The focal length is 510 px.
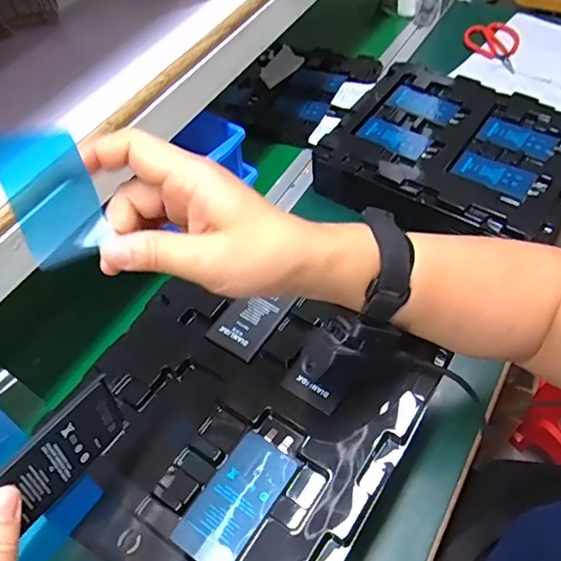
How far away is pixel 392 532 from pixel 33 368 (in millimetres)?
385

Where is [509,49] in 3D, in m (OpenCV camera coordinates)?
(0.359, -0.363, 0.807)

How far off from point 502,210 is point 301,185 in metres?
0.257

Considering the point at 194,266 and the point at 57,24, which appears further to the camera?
the point at 57,24

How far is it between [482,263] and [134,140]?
220 millimetres

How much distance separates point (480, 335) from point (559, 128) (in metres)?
0.387

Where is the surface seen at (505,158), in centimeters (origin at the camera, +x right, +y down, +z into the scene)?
(25.6, -13.9, 58.0)

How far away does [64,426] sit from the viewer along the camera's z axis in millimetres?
266

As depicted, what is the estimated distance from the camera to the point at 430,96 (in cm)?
65.2

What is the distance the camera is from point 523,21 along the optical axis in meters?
0.841

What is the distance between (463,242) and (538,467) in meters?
0.358

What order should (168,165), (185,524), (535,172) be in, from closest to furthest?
(168,165), (185,524), (535,172)

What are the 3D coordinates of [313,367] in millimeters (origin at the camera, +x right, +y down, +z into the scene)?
(20, 54, 313)

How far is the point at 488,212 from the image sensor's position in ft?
1.730

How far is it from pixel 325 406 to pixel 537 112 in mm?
480

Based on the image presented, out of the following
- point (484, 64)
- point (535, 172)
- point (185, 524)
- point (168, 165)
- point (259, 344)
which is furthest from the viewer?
point (484, 64)

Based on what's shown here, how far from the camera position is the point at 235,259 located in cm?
27.0

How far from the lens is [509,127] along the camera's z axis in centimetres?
60.4

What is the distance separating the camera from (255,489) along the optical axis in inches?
12.91

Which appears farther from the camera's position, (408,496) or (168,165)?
(408,496)

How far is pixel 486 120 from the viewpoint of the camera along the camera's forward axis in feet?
2.033

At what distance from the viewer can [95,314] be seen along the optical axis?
0.543 m

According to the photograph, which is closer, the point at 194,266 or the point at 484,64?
the point at 194,266
